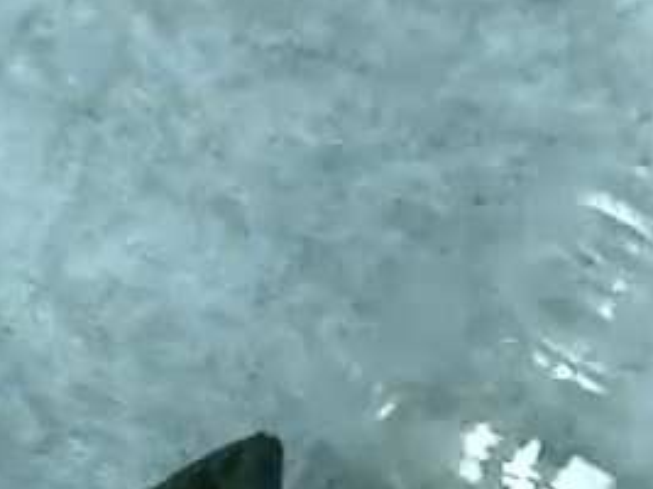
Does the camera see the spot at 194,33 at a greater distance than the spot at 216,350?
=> No
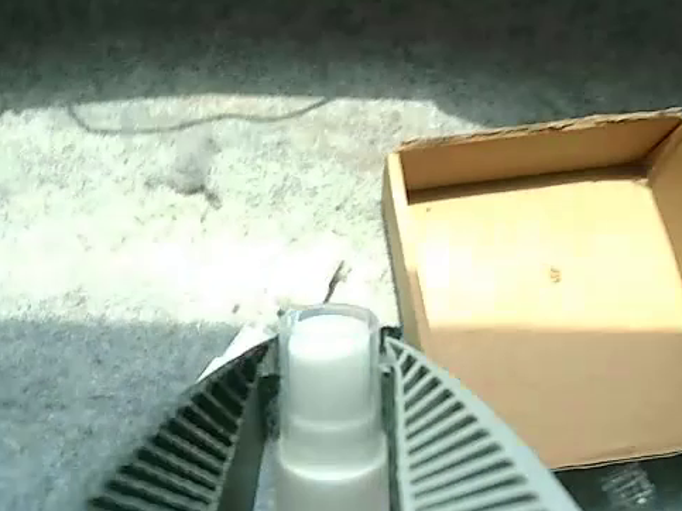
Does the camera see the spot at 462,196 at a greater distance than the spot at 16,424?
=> Yes
